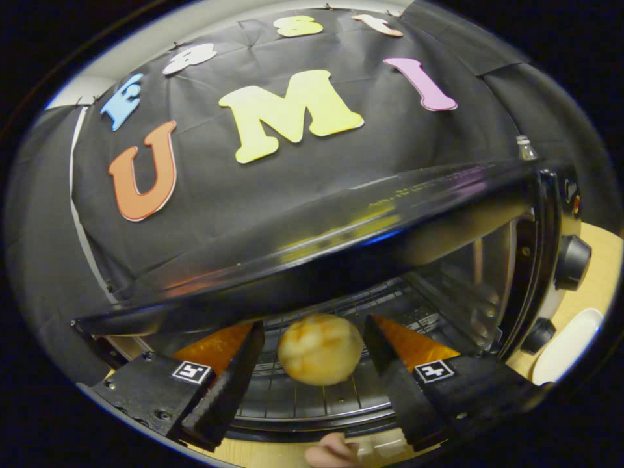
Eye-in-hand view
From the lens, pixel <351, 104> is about 18.6 in away.
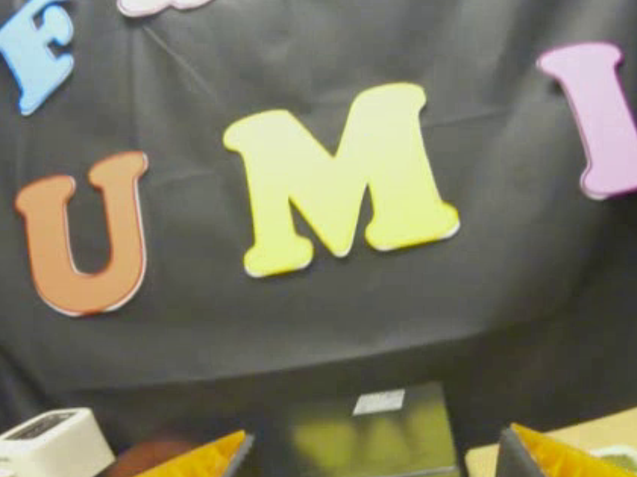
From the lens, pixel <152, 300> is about 32.6 in away.
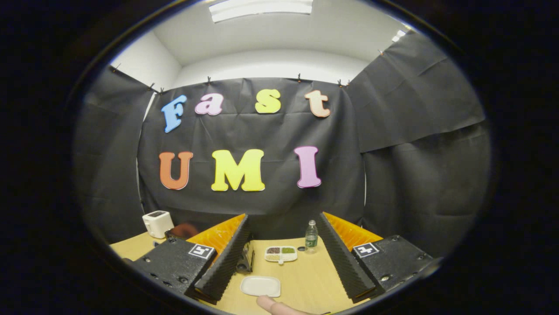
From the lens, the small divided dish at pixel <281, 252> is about 22.8 in away.
